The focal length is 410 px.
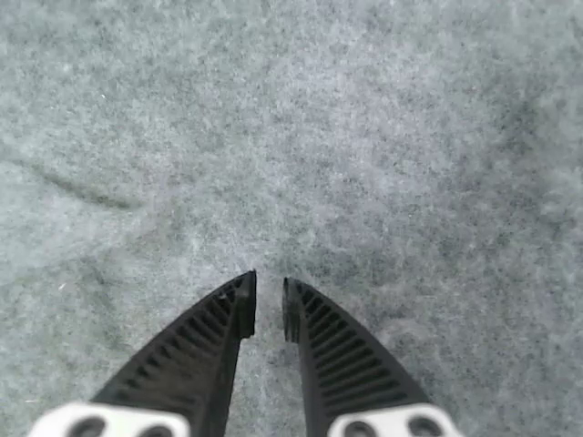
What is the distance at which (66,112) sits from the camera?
15.7 centimetres

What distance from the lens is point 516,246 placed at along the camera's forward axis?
15.0 centimetres

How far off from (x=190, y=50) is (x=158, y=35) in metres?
0.01

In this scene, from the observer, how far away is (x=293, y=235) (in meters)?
0.15

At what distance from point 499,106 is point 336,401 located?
0.13 m

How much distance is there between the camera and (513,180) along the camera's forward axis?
0.501ft

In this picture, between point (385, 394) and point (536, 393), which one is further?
point (536, 393)

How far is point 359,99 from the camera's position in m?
0.16

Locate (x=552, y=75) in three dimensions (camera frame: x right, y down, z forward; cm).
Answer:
(9.6, -5.5, 15.7)

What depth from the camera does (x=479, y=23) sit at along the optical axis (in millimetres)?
160

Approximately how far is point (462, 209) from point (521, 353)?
5.4 cm

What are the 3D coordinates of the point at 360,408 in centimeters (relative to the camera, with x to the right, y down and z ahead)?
(1.2, 3.7, 8.1)

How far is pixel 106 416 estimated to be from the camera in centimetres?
6.8

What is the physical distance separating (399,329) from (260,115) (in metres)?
0.09

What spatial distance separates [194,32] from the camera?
16.1 cm

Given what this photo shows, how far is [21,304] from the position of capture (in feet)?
0.48

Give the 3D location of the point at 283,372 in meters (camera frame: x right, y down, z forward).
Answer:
(-0.006, 0.054, 0.145)

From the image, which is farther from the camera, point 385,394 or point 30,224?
point 30,224

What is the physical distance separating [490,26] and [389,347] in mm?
128

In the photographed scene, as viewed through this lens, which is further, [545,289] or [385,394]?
[545,289]

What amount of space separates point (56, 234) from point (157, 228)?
36 millimetres
